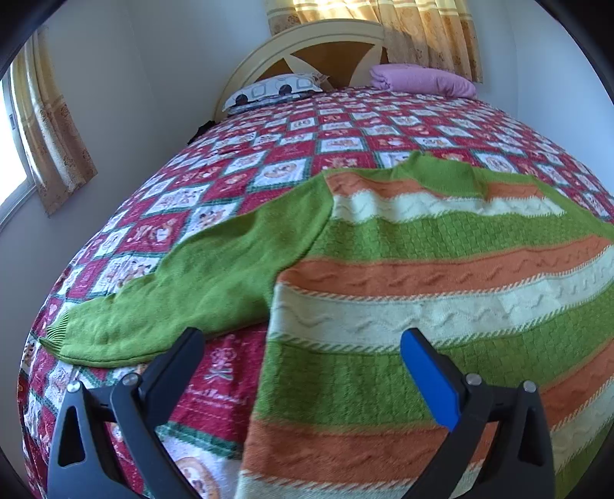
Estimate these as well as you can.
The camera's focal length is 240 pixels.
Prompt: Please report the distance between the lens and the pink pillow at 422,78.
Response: 74.7 centimetres

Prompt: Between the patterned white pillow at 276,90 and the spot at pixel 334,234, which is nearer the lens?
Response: the spot at pixel 334,234

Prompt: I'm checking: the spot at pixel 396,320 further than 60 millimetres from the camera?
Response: yes

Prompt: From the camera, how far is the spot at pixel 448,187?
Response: 21.5 centimetres

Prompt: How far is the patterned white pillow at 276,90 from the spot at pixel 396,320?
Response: 130.6 centimetres

